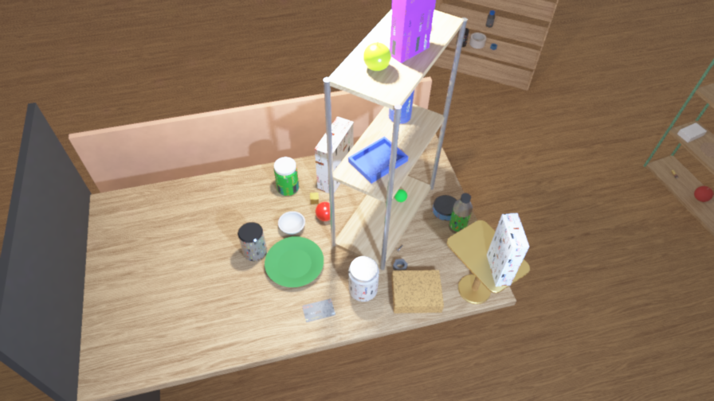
### Give the depth of the spot at column 425, row 294 relative to the camera.
Its depth is about 1.5 m.

### At what distance from the camera does the bowl at column 292, row 223 appear?
About 1.7 m from the camera.

### Need depth of the jar at column 363, row 278 from the camera.
That's 1.4 m.

### Would you say the can at column 252, row 241 is behind the spot at column 369, row 358, depth-wise, from the camera's view? True or false?
False

